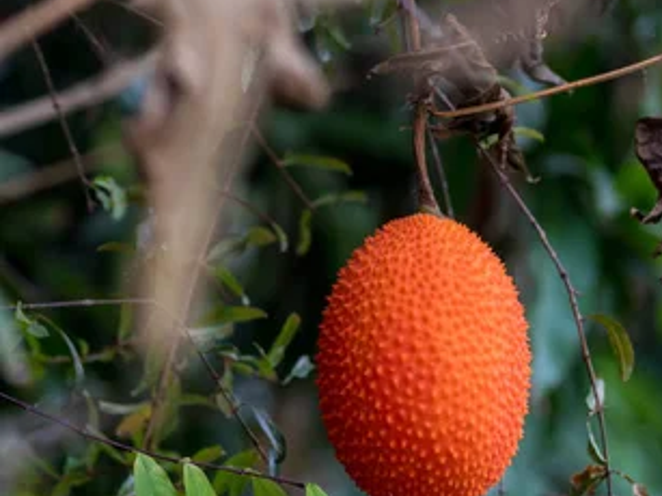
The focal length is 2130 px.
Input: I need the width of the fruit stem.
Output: 0.6 cm
